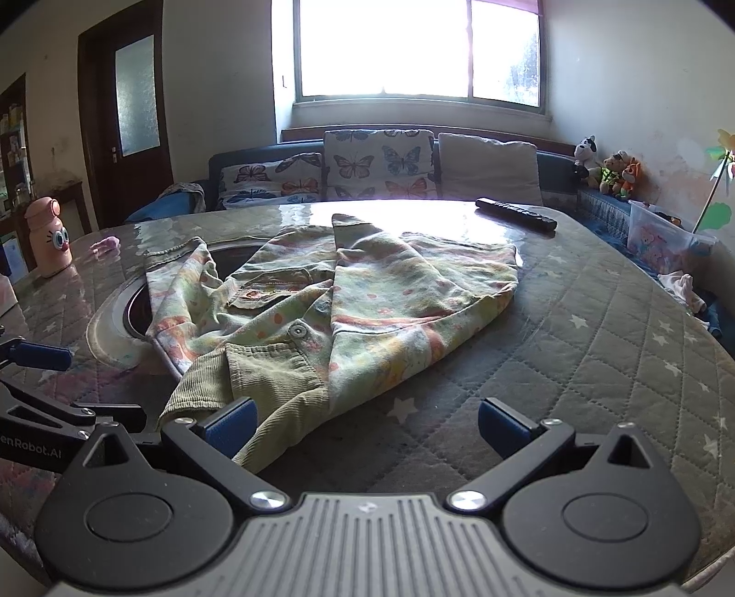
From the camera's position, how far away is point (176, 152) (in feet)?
6.116

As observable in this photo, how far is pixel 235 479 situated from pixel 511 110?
3045 millimetres

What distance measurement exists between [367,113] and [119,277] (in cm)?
244.7

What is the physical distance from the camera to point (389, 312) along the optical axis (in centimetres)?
29.6

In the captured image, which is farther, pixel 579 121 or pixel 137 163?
pixel 137 163

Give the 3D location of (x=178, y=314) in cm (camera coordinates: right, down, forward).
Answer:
(-17.3, -0.4, 27.9)

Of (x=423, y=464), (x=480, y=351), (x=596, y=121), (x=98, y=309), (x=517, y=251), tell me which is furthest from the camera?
(x=596, y=121)

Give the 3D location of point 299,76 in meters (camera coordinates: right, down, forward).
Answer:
(-0.550, -1.961, 2.226)

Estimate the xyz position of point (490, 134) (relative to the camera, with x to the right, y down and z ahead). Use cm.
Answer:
(91.3, -135.8, 215.2)

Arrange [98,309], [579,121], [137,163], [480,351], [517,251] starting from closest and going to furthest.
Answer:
[480,351] < [98,309] < [517,251] < [579,121] < [137,163]

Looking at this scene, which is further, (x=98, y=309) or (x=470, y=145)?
(x=470, y=145)

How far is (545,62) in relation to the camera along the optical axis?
79.31 inches

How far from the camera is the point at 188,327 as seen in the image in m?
0.276

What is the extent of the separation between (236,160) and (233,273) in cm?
181.4

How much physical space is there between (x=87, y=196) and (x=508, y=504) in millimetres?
3169

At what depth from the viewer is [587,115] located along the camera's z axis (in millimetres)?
1718

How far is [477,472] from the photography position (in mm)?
173

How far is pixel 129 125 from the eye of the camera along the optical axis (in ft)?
6.448

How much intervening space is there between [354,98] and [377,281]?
2.590 meters

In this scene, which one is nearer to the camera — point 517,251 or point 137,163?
point 517,251

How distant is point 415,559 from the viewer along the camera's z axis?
4.1cm

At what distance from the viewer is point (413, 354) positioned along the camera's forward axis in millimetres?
234

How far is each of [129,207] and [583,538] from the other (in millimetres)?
3157
